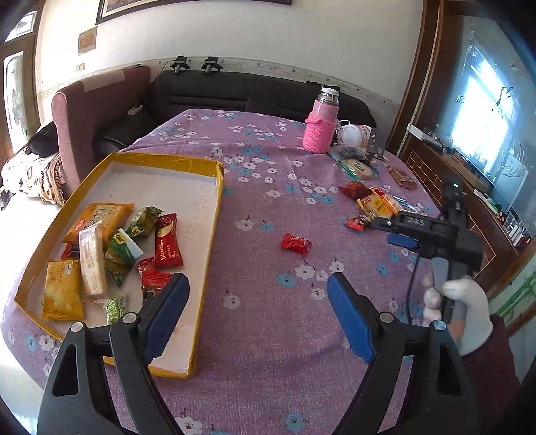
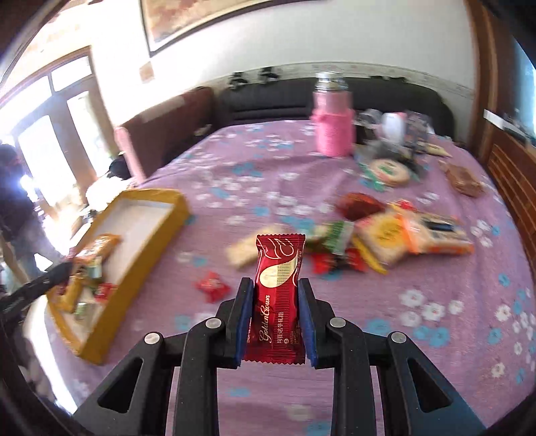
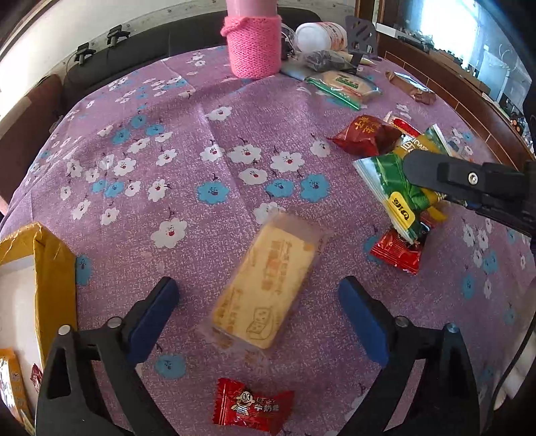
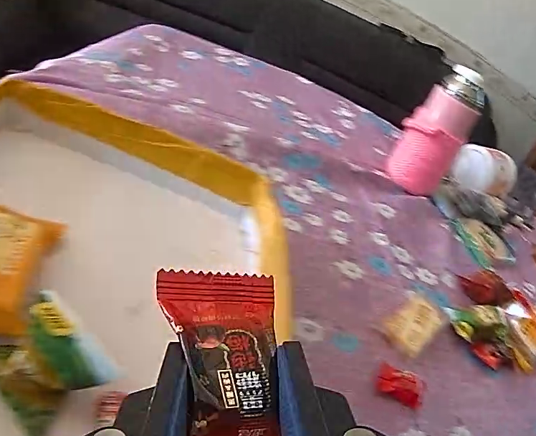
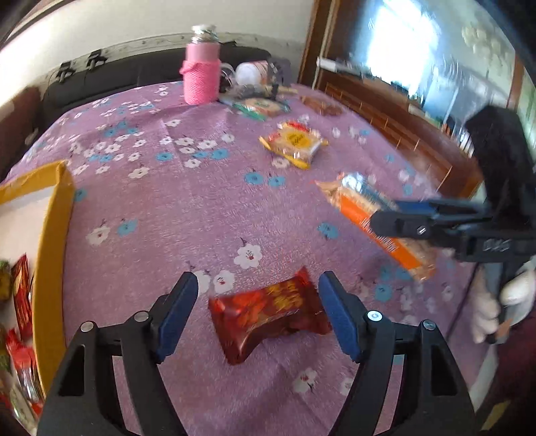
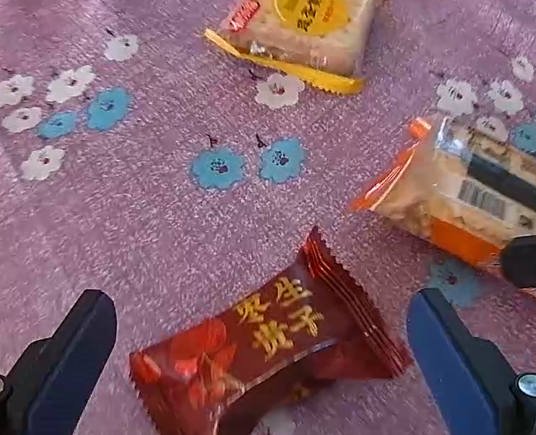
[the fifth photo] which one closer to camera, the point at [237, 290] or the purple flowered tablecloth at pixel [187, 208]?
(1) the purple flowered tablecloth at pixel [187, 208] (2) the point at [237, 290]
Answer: 2
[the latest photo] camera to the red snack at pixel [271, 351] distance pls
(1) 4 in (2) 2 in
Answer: 1
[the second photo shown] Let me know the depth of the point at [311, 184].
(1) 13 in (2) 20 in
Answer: 1
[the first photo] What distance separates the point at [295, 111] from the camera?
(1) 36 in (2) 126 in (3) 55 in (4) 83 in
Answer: 3
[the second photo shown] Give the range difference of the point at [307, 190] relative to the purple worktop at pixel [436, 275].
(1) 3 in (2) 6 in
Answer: 2
